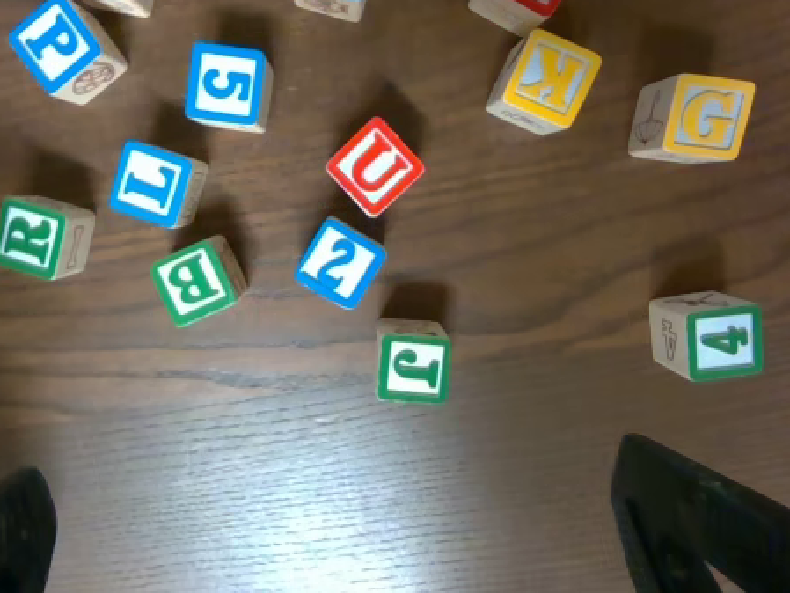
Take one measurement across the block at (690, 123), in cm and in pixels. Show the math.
Actual size ≈ 3.3 cm
Opposite edges: (686, 161), (696, 76)
Size in the image = √((696 - 686)² + (161 - 76)²) = 86 px
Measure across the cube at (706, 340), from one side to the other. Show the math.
Actual size ≈ 3.8 cm
Opposite edges: (703, 292), (709, 378)
Size in the image = √((709 - 703)² + (378 - 292)²) = 86 px
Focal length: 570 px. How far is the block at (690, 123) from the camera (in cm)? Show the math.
Depth = focal length × actual size / size in the image = 570 × 3.3 / 86 = 21.9 cm
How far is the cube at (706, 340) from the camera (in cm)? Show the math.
Depth = focal length × actual size / size in the image = 570 × 3.8 / 86 = 25.2 cm
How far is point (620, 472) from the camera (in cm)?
9.3
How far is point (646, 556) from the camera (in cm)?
8.6
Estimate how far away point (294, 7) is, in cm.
25.4
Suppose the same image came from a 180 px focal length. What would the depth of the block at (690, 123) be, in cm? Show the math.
Depth = focal length × actual size / size in the image = 180 × 3.3 / 86 = 6.9 cm
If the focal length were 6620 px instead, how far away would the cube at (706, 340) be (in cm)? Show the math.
Depth = focal length × actual size / size in the image = 6620 × 3.8 / 86 = 292.5 cm
